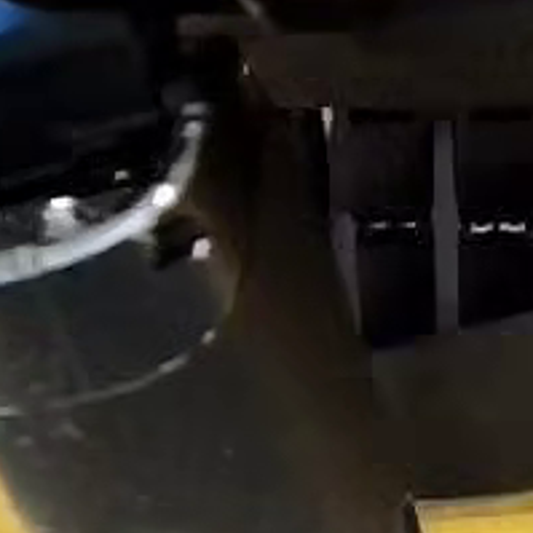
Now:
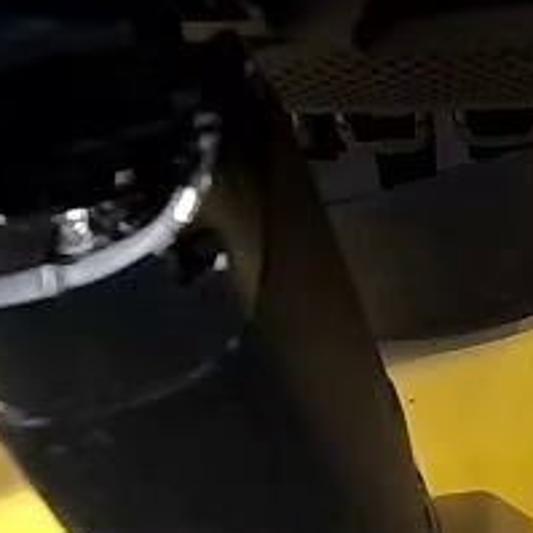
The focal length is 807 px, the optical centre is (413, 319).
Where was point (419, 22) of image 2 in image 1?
on the gripper
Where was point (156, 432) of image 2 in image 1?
on the gripper
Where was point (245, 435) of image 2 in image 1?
on the gripper
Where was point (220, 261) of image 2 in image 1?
on the gripper
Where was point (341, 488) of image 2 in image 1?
on the gripper
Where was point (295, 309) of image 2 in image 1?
on the gripper
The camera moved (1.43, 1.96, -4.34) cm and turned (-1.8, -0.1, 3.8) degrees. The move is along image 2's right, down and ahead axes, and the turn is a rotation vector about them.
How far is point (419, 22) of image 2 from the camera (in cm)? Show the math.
Match in image 1: it moves with the camera, so can't triangulate
Depth ~ 5.9 cm
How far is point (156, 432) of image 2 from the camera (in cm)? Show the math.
Match in image 1: it moves with the camera, so can't triangulate
Depth ~ 6.0 cm
